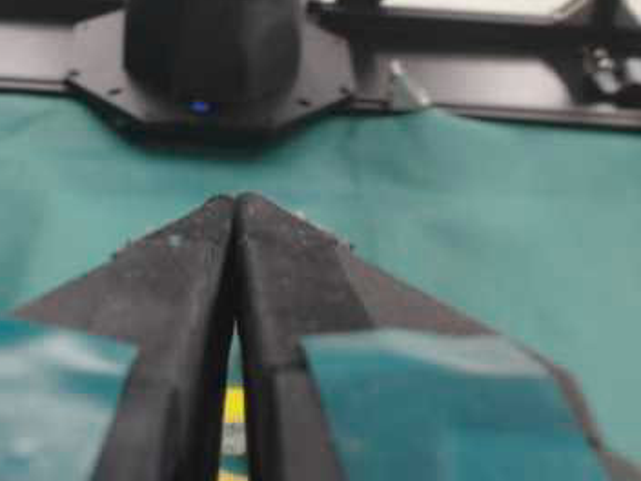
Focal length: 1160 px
depth at the black rail near (598, 90) (mm): 906
depth of the spot at pixel (24, 33) (mm): 888
depth reading for the spot at pixel (144, 225) (mm): 679
